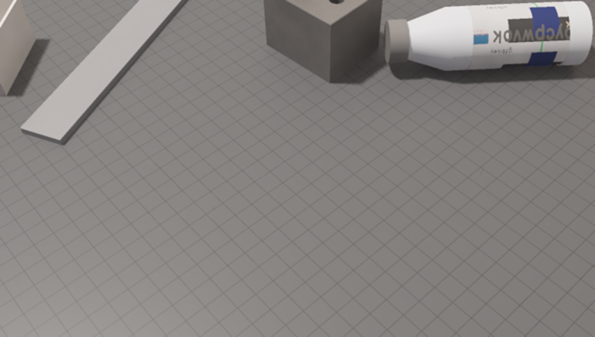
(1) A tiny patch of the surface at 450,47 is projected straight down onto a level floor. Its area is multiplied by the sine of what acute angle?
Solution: 22°
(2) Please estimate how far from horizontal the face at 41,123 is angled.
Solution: 0°
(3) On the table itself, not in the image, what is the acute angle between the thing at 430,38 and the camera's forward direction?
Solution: 89°
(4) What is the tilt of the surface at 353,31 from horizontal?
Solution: 90°
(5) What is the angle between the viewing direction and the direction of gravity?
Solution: 41°
